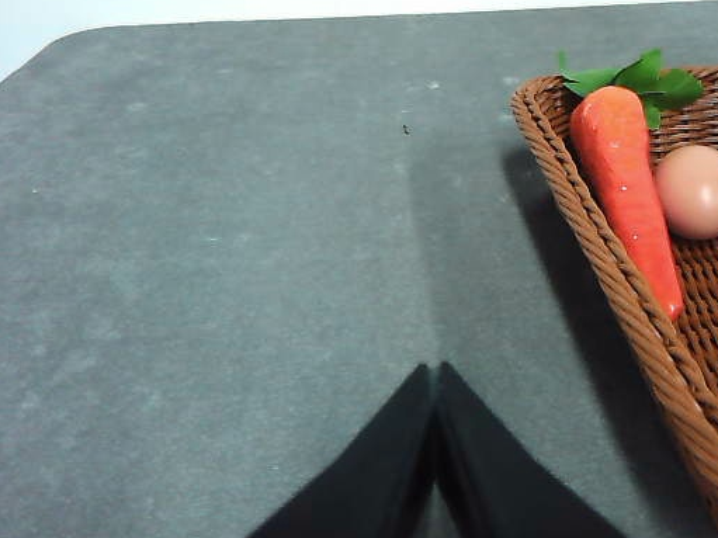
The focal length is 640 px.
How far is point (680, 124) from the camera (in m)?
0.40
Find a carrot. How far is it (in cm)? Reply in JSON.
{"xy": [610, 135], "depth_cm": 33.2}
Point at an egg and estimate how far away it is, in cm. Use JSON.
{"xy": [697, 180], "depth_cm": 32.0}
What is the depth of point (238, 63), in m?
0.60
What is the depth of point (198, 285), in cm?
33.2
